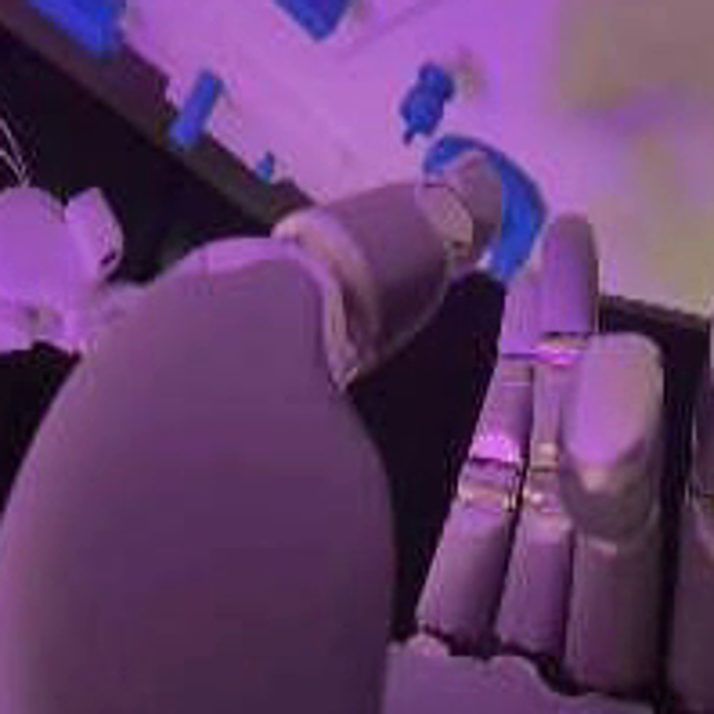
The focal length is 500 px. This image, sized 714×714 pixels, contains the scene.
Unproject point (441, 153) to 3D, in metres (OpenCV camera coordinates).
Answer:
(0.034, -0.066, 0.191)

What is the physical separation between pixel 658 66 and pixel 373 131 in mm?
142

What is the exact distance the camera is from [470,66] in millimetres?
145

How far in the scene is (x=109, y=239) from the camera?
31.9cm

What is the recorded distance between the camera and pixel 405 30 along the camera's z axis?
0.486ft

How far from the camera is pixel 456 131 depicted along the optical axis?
0.184 meters

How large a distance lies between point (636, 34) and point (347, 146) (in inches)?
6.82

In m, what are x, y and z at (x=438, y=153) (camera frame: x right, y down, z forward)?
(0.033, -0.067, 0.195)

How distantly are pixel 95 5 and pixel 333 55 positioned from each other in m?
0.169

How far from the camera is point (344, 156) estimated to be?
0.882 ft

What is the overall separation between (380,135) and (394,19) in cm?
7.8

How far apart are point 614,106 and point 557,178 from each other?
0.051 metres

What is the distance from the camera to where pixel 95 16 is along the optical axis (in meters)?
0.243

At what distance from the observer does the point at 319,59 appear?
192 mm

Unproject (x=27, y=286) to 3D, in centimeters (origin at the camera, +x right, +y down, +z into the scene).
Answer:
(-24.1, -4.1, 31.5)

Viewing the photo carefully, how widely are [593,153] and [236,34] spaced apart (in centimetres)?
16.5

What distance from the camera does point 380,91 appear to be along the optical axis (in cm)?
19.0

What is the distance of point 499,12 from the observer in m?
0.119
